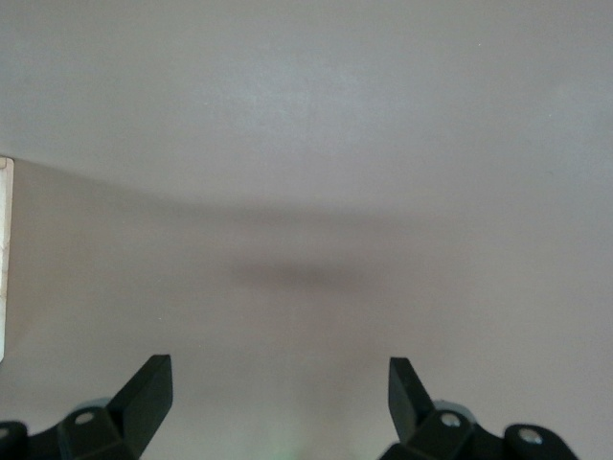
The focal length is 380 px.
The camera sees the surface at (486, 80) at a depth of 523 mm.
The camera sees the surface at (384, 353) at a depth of 622 mm.
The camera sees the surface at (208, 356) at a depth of 610 mm.
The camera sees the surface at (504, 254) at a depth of 578 mm.
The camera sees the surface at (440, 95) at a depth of 525 mm.
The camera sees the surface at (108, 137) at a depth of 530 mm.
